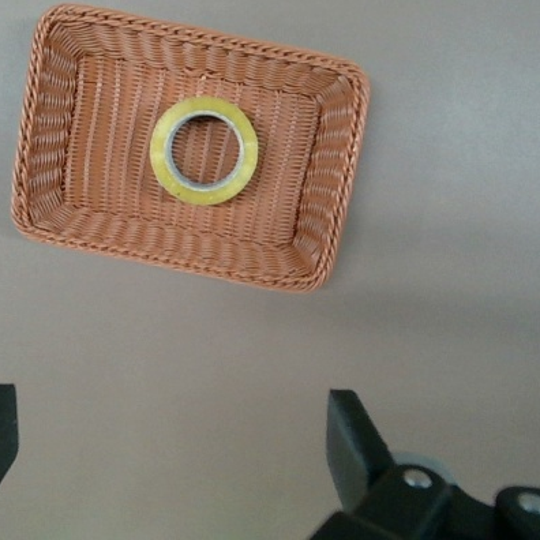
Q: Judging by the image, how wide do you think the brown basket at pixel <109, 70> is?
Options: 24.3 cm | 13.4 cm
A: 24.3 cm
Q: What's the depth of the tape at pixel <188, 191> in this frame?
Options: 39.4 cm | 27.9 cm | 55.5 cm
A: 55.5 cm
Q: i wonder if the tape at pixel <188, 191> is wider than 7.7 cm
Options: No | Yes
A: Yes
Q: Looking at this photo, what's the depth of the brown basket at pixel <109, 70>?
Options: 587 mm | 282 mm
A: 587 mm
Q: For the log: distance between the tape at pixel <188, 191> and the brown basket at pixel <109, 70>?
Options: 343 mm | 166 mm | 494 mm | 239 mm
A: 166 mm
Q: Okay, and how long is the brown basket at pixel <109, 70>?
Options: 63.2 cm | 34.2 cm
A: 34.2 cm
